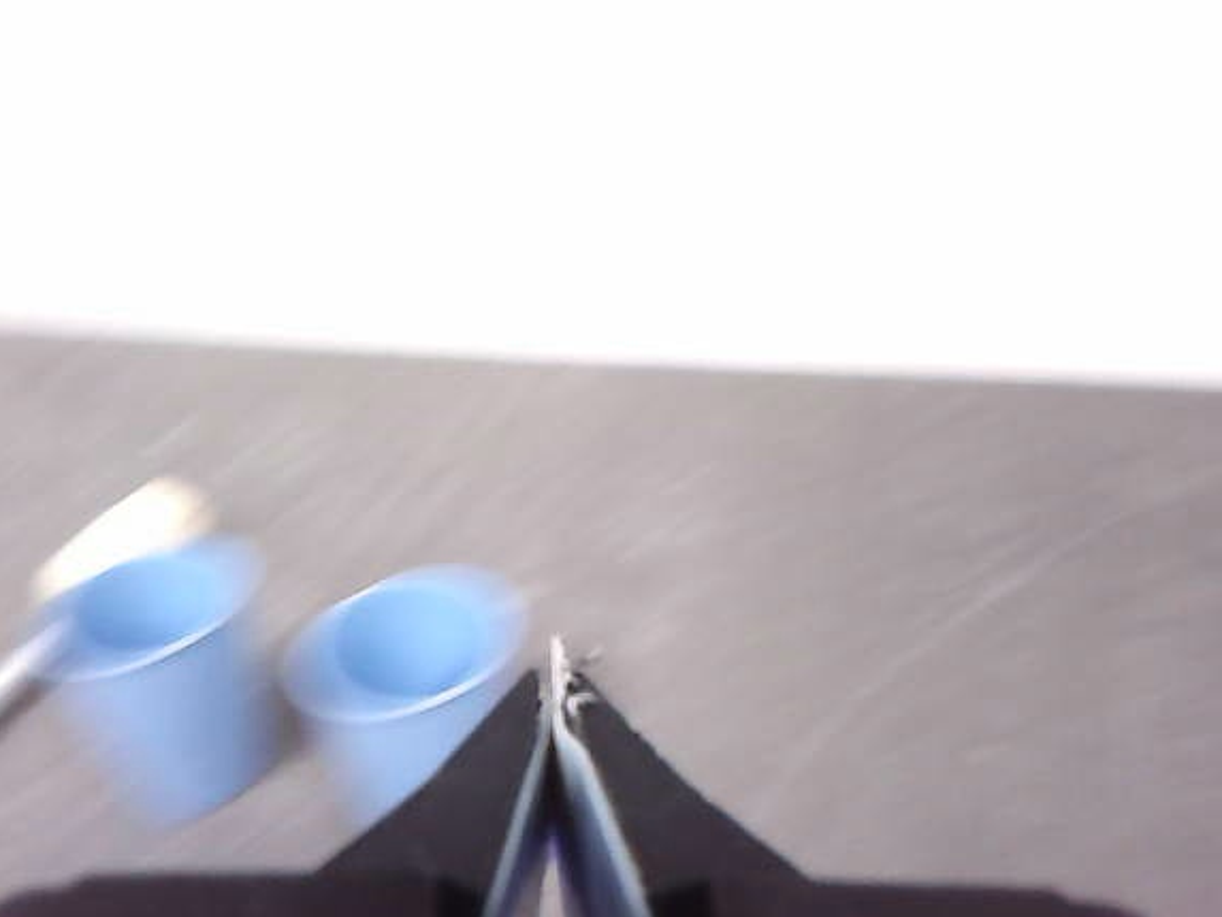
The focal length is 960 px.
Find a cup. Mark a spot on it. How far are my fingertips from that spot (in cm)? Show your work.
Where the fingertips would meet: pixel (555, 694), depth ≈ 13.4 cm
Cup: pixel (158, 677), depth ≈ 39.9 cm
Ahead = object depth - fingertip depth = 39.9 - 13.4 = 26.5 cm
Right of the fingertips ≈ -16.4 cm
Down from the fingertips ≈ 4.4 cm
Straight-line distance = √(ahead² + right² + down²) = √(26.5² + (-16.4)² + 4.4²) = 31.5 cm
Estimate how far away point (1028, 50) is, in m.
0.62
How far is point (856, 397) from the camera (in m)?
0.73
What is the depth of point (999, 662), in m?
0.50
